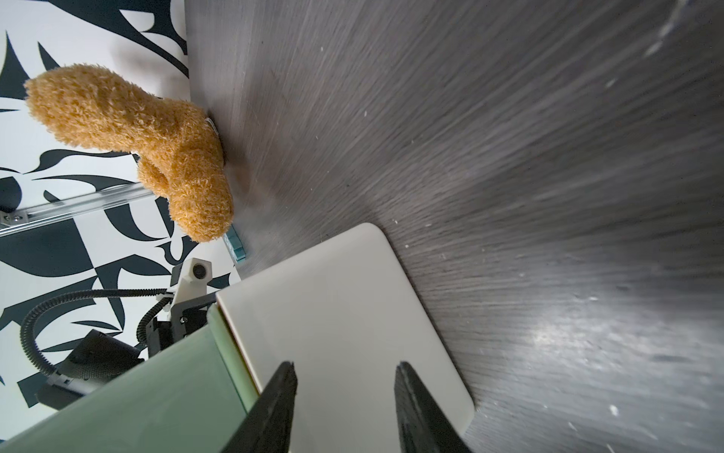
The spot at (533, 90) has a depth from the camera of 3.1in.
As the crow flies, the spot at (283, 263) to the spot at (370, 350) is 2.4in.
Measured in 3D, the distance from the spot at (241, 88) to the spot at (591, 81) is 11.1in.
